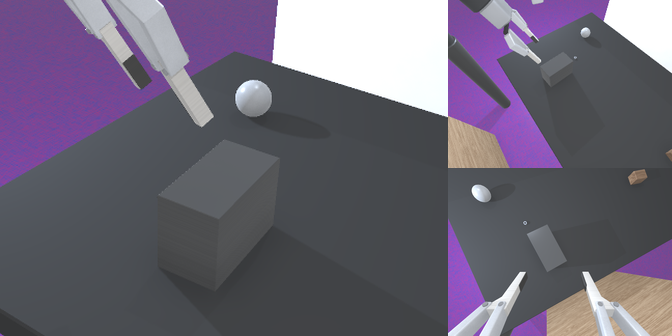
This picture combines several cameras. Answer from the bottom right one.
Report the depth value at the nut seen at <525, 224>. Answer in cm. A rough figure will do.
approx. 30 centimeters
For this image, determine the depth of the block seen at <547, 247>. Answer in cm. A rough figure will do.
approx. 23 centimeters
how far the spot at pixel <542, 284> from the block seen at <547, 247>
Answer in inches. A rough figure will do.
approx. 5 inches
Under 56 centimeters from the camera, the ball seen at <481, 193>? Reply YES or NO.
YES
